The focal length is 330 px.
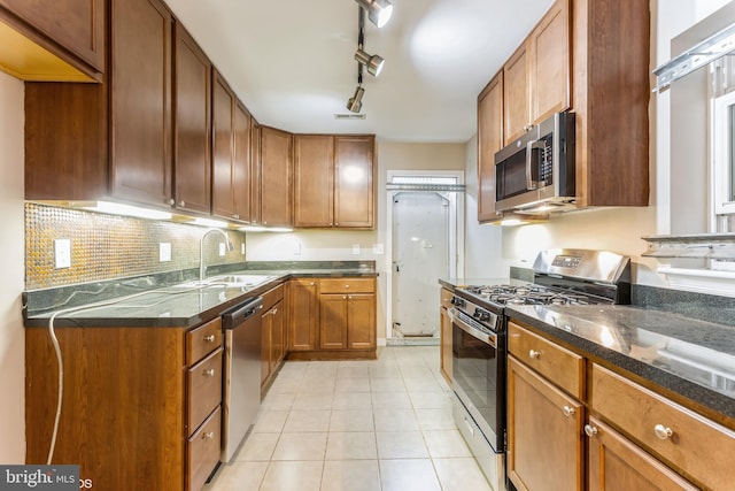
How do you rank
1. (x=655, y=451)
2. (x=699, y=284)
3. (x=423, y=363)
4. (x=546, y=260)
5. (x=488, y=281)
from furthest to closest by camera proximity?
(x=423, y=363), (x=488, y=281), (x=546, y=260), (x=699, y=284), (x=655, y=451)

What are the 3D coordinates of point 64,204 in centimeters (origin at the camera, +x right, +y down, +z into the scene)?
(-127, -17, 137)

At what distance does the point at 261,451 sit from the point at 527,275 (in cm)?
218

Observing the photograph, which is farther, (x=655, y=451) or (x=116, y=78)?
(x=116, y=78)

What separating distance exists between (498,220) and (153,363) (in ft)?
7.25

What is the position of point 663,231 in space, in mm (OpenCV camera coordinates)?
(1232, -57, 1358)

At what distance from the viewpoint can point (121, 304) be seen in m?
1.56

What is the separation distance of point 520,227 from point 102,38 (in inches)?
108

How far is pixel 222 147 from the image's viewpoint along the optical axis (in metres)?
2.37

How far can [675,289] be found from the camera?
1301 mm

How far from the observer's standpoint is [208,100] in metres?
2.12

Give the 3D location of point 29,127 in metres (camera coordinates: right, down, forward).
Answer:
(-1.31, -0.46, 1.26)

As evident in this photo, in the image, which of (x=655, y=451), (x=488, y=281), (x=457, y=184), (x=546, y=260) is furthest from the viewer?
(x=457, y=184)

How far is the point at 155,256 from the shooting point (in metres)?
2.09

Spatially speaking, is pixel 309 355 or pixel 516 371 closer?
pixel 516 371

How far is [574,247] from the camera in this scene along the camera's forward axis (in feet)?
6.32

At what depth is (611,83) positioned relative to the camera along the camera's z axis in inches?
56.7

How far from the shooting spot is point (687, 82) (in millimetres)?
1310

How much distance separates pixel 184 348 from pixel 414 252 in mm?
3015

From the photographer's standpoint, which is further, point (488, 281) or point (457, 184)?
point (457, 184)

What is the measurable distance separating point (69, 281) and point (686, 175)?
266 cm

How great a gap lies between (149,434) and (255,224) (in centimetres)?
203

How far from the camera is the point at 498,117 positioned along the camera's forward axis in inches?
88.3
